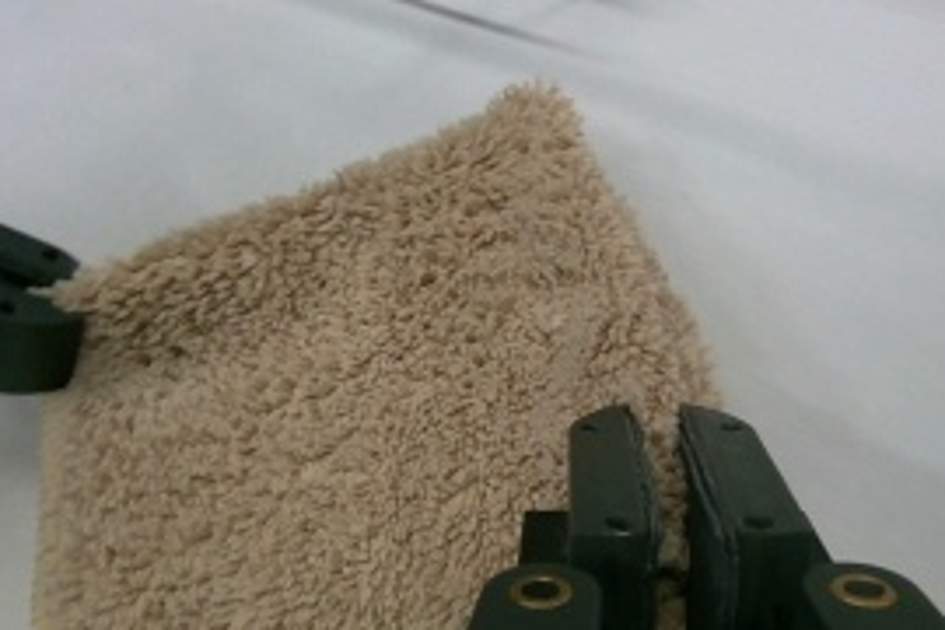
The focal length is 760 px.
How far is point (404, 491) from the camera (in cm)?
12.5
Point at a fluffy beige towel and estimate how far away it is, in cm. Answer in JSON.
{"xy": [355, 348], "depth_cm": 15.6}
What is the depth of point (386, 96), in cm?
22.5
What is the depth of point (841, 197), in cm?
16.5
